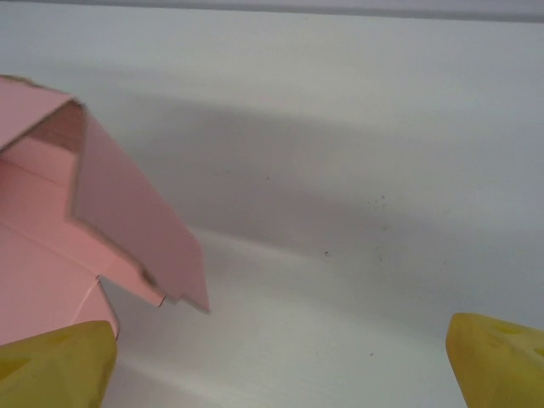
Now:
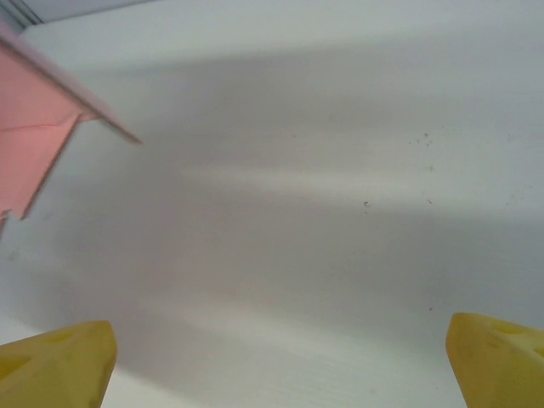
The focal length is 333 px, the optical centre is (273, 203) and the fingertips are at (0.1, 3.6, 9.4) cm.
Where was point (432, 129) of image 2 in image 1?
[388, 192]
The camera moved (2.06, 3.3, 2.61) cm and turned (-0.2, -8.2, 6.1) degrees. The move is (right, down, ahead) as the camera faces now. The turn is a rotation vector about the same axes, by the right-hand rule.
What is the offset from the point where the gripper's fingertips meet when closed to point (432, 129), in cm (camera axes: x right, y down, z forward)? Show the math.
Same point in image 1: (388, 192)
Lens distortion: small
Without the rotation = (388, 192) rotated by (0.2, 8.2, -6.1) degrees = (442, 175)
Parallax in y = 175 - 129 = 46 px
Pixels from centre = 175 - 203 = -28 px
Depth = (focal length * move down - pixels from centre * move ahead) / parallax = (333 * 3.3 - (-28) * 2.61) / 46 = (1098.9 - (-73.08)) / 46 = 1171.98 / 46 = 25.5 cm
Right of the camera = (x - centre x) * depth / focal length = (432 - 273) * 25.5 / 333 = 12.2 cm
Down from the camera = (y - centre y) * depth / focal length = (129 - 203) * 25.5 / 333 = -5.7 cm
Offset = (right, down, depth) - fingertips = (12.2, -5.7, 25.5) - (0.1, 3.6, 9.4) = (12.1, -9.3, 16.1) cm
Would the fingertips close on that exact spot? no
